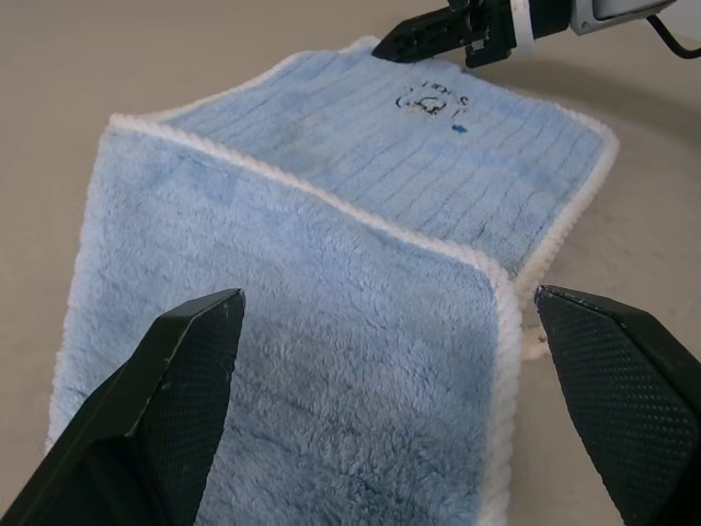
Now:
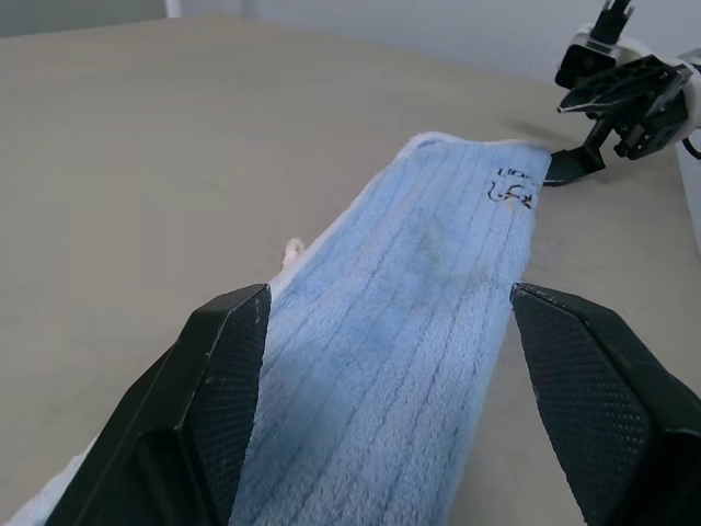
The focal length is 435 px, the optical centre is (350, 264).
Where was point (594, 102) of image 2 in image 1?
moved
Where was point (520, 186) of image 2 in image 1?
moved
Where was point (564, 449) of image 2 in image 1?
on the gripper
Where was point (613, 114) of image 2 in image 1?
moved
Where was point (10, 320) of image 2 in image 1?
out of view
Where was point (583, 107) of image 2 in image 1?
moved
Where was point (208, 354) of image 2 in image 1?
on the gripper
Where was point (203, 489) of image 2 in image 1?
on the gripper
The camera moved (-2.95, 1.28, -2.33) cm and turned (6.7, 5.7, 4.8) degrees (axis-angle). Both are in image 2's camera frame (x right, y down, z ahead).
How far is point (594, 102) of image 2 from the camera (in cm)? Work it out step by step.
Match in image 1: it moved, so can't triangulate
Estimated depth ≈ 29.8 cm
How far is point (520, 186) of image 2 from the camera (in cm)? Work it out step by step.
Match in image 1: it moved, so can't triangulate
Estimated depth ≈ 29.3 cm
